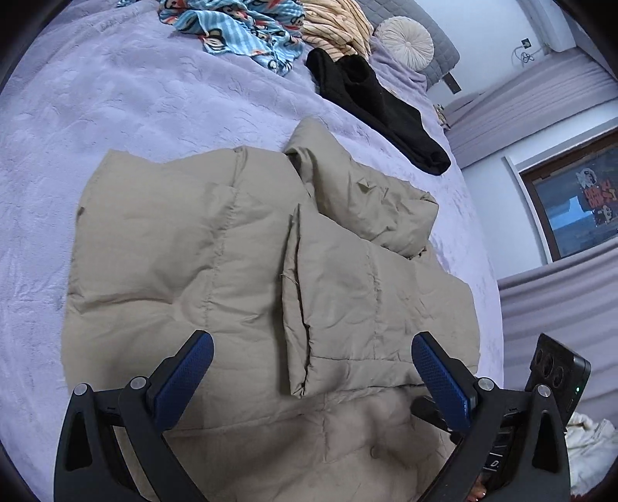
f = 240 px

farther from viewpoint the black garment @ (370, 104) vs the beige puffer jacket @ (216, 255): black garment
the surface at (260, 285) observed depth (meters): 0.161
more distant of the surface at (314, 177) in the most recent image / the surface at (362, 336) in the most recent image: surface at (314, 177) in the most recent image
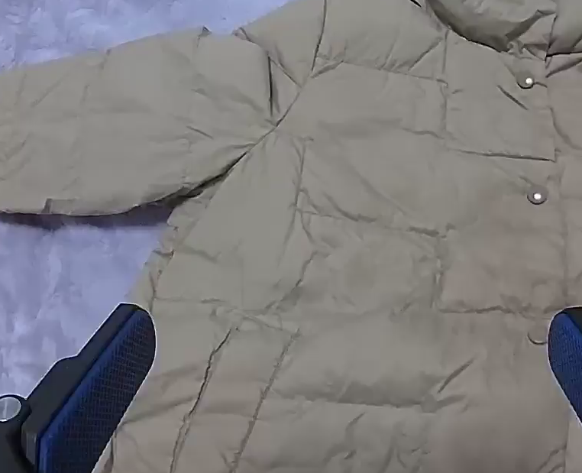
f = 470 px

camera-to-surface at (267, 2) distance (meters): 0.412
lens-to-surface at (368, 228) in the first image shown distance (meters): 0.250
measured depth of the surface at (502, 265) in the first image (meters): 1.056
